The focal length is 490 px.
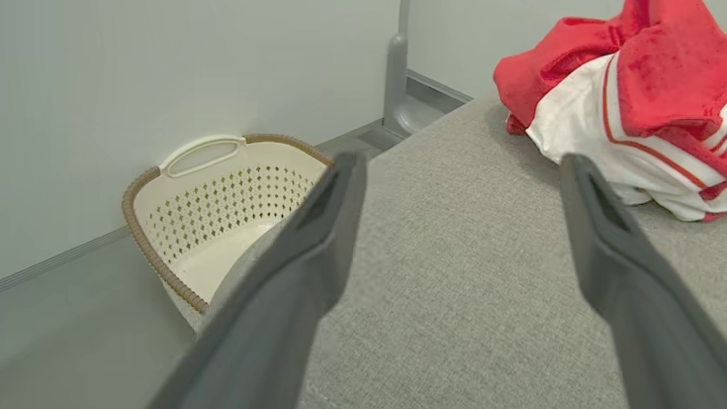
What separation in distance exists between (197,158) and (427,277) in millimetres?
501

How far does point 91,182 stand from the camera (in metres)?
0.614

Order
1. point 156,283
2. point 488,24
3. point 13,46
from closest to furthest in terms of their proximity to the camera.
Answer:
1. point 13,46
2. point 156,283
3. point 488,24

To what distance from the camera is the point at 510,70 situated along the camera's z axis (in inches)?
14.10

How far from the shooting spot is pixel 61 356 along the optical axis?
62.5 centimetres

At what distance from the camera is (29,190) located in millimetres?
571

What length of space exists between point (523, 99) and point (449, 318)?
0.170m

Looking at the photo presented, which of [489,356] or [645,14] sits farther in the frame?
[645,14]

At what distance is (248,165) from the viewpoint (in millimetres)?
758

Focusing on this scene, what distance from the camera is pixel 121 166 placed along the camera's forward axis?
24.69 inches

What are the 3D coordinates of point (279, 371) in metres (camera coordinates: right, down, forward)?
(-0.011, 0.023, 0.072)

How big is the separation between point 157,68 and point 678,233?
561 mm

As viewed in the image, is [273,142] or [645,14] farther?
[273,142]

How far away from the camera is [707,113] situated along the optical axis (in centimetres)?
26.5

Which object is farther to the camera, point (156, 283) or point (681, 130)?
point (156, 283)

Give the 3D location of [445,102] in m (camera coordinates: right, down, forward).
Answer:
(0.191, -0.238, 1.100)

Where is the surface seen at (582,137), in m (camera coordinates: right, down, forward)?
(0.141, -0.043, 0.294)

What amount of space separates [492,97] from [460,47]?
595mm

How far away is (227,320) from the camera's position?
0.240 ft

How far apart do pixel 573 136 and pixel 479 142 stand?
0.300 ft

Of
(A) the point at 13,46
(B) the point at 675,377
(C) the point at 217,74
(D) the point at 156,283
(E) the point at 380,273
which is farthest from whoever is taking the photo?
(D) the point at 156,283

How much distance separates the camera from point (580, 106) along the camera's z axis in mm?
301

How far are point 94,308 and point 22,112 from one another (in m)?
0.264
